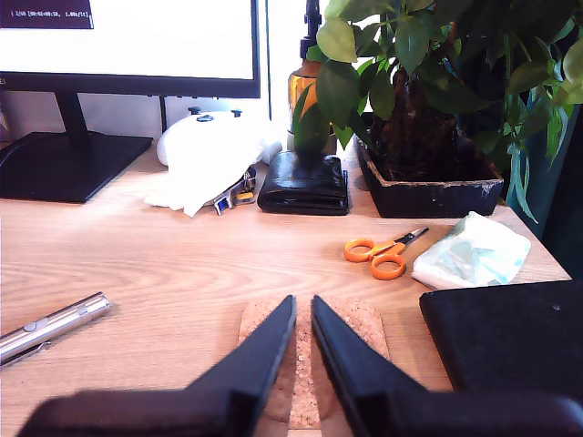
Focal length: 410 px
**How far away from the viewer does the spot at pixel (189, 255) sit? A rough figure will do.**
Maybe 0.37m.

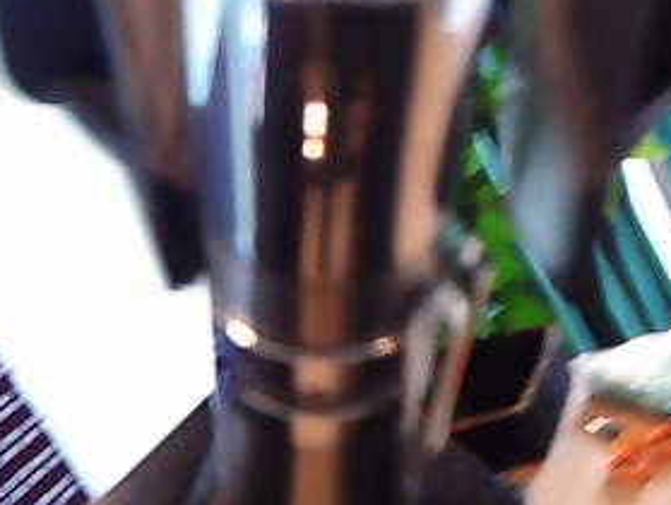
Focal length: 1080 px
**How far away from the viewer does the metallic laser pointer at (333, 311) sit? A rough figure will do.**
Maybe 0.07m.

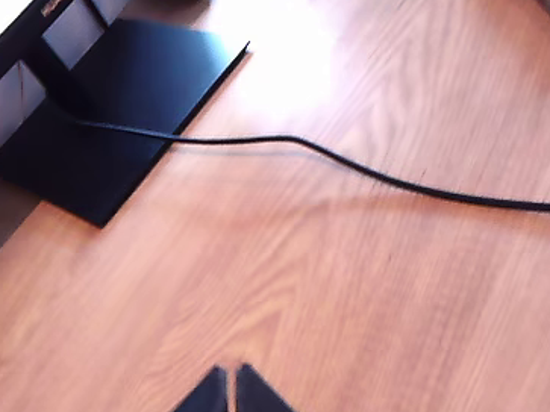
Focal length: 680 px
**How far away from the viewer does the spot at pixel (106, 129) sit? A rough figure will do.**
Maybe 0.53m.

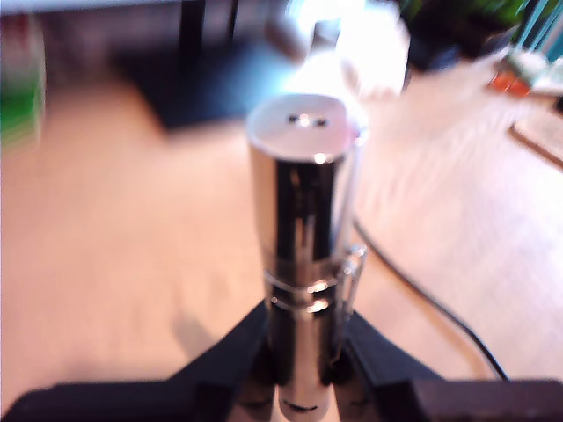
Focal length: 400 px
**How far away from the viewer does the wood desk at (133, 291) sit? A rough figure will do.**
Maybe 0.28m.

